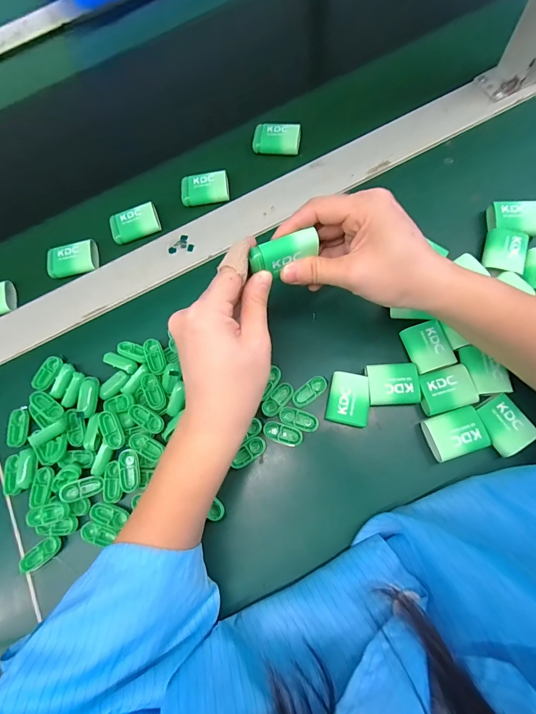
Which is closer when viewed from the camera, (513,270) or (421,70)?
(513,270)

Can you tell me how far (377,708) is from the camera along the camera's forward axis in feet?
0.569

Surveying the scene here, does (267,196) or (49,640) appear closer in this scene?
(49,640)

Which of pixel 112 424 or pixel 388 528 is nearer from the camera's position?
pixel 388 528

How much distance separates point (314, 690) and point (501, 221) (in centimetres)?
38.7

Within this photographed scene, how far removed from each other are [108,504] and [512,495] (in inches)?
11.93

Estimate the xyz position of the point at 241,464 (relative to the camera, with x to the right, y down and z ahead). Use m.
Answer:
(-0.022, 0.092, 0.299)

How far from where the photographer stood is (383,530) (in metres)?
0.261

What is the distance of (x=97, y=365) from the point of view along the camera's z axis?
343 mm

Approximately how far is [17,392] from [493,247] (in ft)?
1.538

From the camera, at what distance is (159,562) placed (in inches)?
8.50

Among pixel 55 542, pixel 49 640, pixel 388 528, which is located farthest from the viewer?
pixel 55 542

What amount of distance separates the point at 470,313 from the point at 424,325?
73 millimetres

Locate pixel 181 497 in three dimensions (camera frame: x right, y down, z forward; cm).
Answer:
(-5.5, 8.9, 22.2)

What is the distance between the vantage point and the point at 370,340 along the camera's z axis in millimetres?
331

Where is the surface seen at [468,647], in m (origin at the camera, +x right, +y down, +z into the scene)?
(0.111, 0.161, 0.195)

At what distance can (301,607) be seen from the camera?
245 mm

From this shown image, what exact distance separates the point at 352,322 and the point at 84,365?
263 mm

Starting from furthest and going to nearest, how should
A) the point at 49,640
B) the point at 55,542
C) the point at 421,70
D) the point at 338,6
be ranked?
the point at 338,6 > the point at 421,70 > the point at 55,542 > the point at 49,640

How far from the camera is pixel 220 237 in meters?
0.369

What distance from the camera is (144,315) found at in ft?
1.193

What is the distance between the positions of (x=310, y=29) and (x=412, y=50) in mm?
333

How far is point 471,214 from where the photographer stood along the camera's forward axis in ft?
1.167
